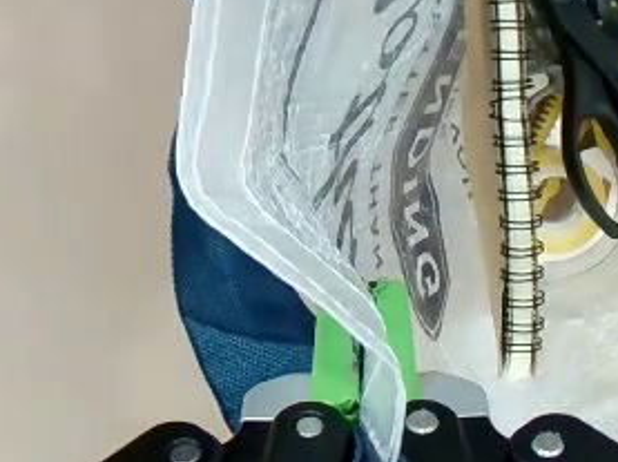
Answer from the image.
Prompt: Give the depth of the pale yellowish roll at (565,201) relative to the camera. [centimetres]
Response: 33.3cm

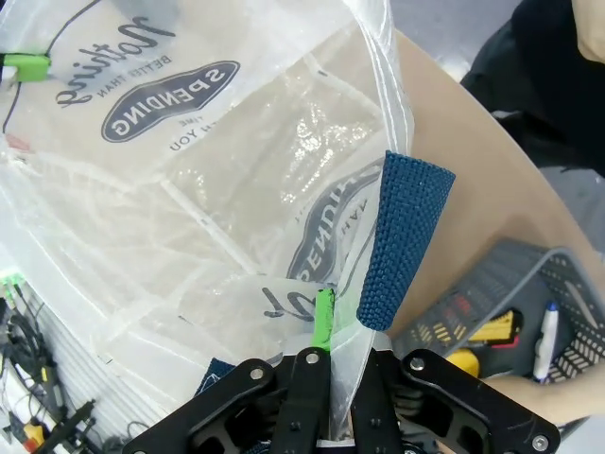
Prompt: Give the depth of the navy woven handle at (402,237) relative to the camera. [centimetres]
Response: 10.0cm

